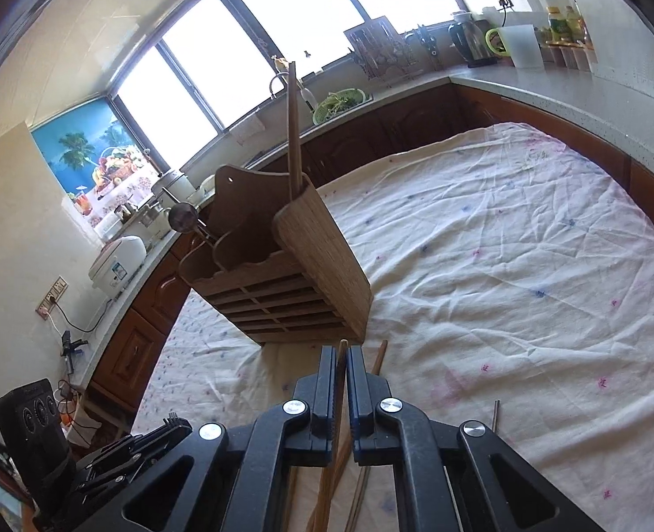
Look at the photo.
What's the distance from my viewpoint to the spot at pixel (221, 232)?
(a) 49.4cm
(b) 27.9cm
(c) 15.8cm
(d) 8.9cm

(b) 27.9cm

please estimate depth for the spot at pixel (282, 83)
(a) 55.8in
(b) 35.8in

(a) 55.8in

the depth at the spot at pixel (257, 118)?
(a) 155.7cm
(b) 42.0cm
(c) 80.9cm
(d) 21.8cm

(a) 155.7cm

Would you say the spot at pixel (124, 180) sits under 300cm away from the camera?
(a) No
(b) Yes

(b) Yes

